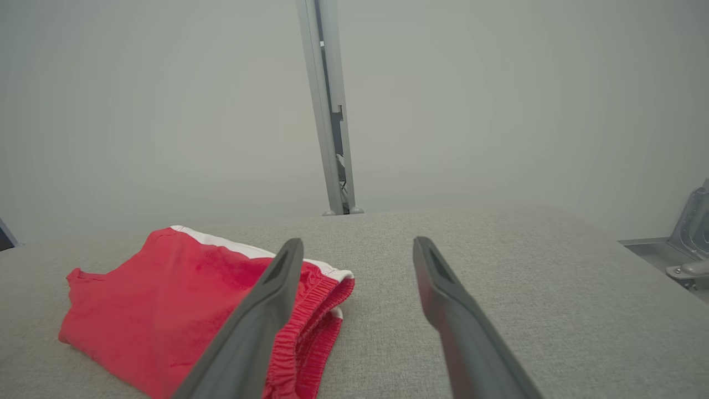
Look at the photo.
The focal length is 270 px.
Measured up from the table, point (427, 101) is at 5.4 in.
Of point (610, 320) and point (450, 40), point (450, 40) is higher.
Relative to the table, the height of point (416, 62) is 8.5 in.
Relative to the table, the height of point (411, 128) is 3.1 in.
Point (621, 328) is 0.0 in above the table.
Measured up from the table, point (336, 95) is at 6.2 in.
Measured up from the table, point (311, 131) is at 3.3 in.
